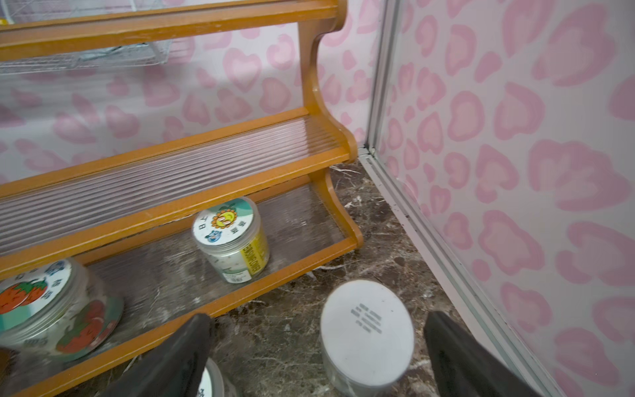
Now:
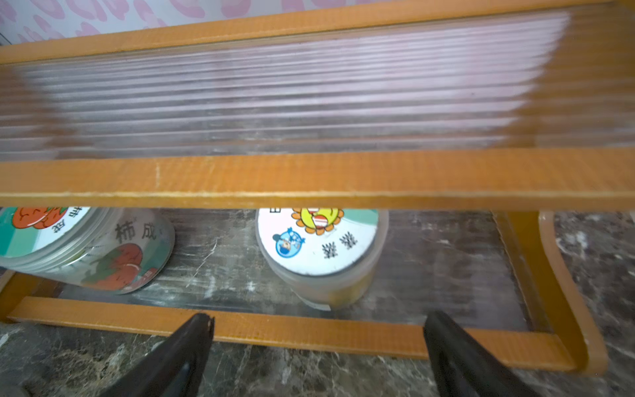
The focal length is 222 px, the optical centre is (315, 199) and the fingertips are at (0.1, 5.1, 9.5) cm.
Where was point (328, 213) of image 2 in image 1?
[230, 217]
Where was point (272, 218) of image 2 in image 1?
[201, 231]
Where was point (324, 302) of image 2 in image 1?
[243, 268]
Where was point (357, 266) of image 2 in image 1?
[249, 230]
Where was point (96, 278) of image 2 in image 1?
[71, 335]
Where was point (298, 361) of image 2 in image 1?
[242, 318]
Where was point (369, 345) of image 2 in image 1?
[275, 280]
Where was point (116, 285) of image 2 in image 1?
[86, 341]
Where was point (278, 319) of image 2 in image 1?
[222, 298]
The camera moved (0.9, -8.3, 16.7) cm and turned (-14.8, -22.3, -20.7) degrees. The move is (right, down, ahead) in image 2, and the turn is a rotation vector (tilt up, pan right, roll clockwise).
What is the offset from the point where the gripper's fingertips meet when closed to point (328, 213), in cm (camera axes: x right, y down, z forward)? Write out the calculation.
In image 1: (230, 217)
Lens distortion: small
Corrected for the turn = (230, 217) rotated by (14.8, 22.3, 20.7) degrees = (327, 146)
Parallax in y = 146 - 213 = -67 px
Pixels from centre = 146 - 199 = -53 px
Depth = (focal length · move down - pixels from centre · move ahead) / parallax = (222 · (-8.3) - (-53) · 16.7) / (-67) = (-1842.6 - (-885.1)) / (-67) = -957.5 / (-67) = 14.3 cm
Right of the camera = (x - centre x) · depth / focal length = (328 - 315) · 14.3 / 222 = 0.8 cm
Down from the camera = (y - centre y) · depth / focal length = (213 - 199) · 14.3 / 222 = 0.9 cm
From the fingertips = (right, down, depth) - fingertips = (0.8, 0.9, 14.3) - (0.1, 5.1, 9.5) = (0.7, -4.2, 4.8) cm
Between the fingers? no
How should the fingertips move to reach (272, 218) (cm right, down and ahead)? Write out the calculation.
In image 1: (201, 231)
Lens distortion: small
Corrected for the turn = (201, 231) rotated by (14.8, 22.3, 20.7) degrees = (300, 150)
Parallax in y = 150 - 218 = -68 px
Pixels from centre = 150 - 199 = -49 px
Depth = (focal length · move down - pixels from centre · move ahead) / parallax = (222 · (-8.3) - (-49) · 16.7) / (-68) = (-1842.6 - (-818.3)) / (-68) = -1024.3 / (-68) = 15.1 cm
Right of the camera = (x - centre x) · depth / focal length = (272 - 315) · 15.1 / 222 = -2.9 cm
Down from the camera = (y - centre y) · depth / focal length = (218 - 199) · 15.1 / 222 = 1.3 cm
From the fingertips = (right, down, depth) - fingertips = (-2.9, 1.3, 15.1) - (0.1, 5.1, 9.5) = (-3.0, -3.8, 5.6) cm
Between the fingers? no
